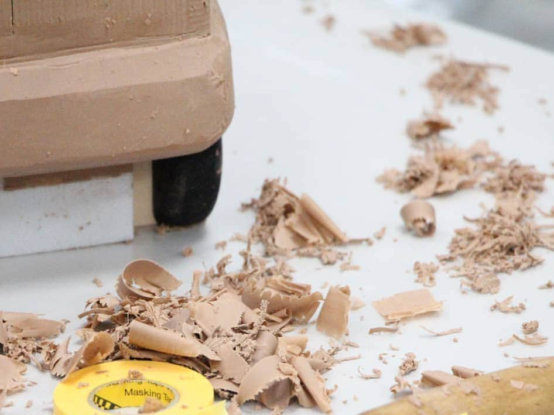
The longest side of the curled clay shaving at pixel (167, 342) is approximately four centimetres.
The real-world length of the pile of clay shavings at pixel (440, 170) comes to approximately six centimetres.
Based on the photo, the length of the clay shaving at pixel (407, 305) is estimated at three centimetres.
